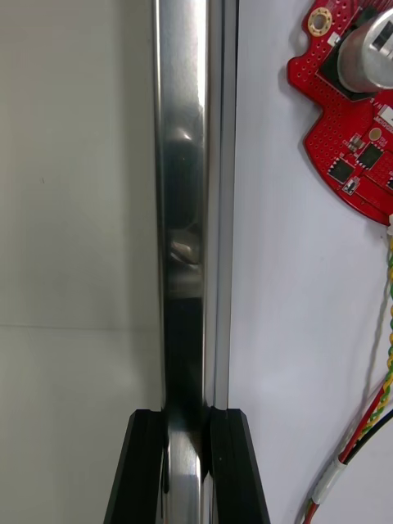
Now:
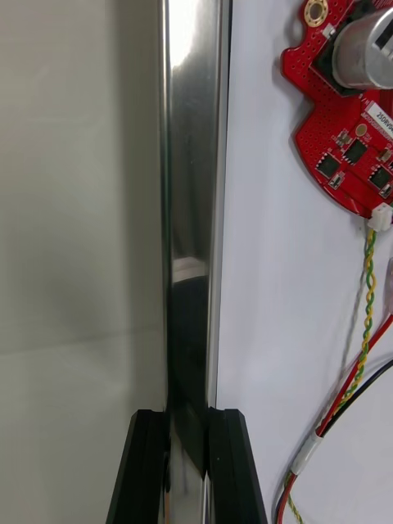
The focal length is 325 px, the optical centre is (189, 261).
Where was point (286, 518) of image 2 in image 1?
out of view
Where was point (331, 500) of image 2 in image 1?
out of view
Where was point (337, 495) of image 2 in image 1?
out of view
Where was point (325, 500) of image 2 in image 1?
out of view
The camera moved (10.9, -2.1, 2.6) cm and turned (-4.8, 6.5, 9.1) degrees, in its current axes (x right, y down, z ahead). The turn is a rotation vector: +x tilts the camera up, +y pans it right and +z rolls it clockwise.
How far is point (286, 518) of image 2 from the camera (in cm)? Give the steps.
Match in image 1: out of view, so can't triangulate
Depth by eye: about 16.5 cm
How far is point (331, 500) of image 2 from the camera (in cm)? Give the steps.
Match in image 1: out of view, so can't triangulate
Depth by eye: about 16.9 cm
